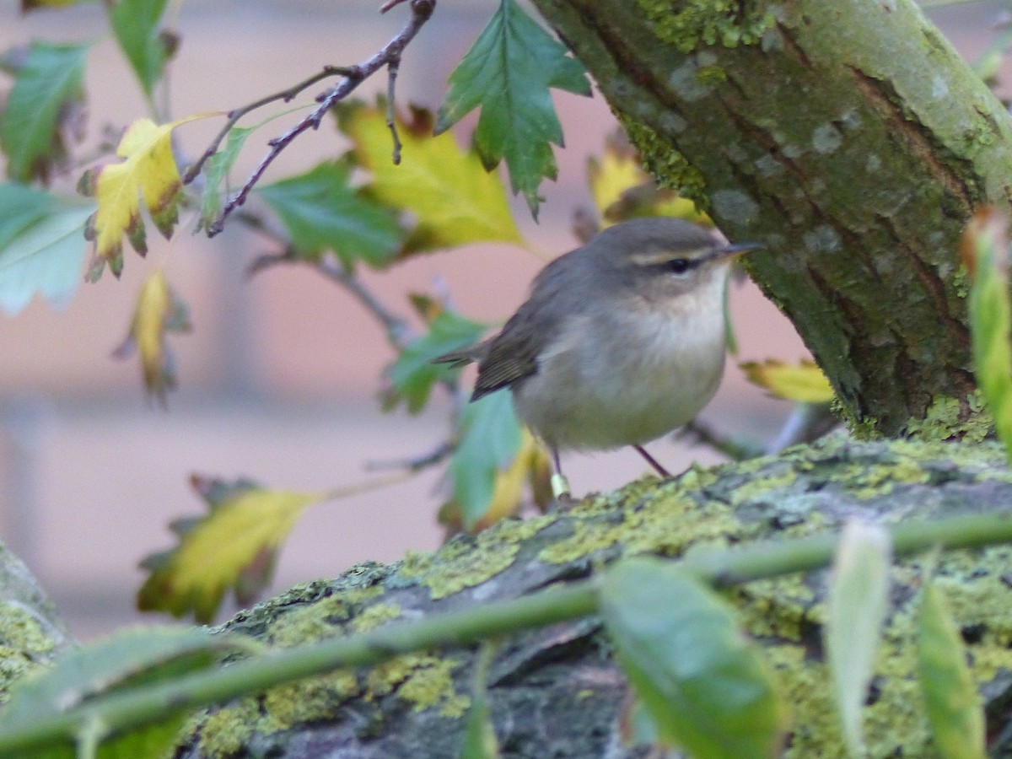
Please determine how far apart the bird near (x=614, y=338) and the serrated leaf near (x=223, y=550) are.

~10 cm.

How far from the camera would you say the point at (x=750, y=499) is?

~32 cm.

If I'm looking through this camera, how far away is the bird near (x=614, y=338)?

~45 cm.

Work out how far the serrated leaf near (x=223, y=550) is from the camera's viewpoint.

~45 cm.

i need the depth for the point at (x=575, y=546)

~33 cm.

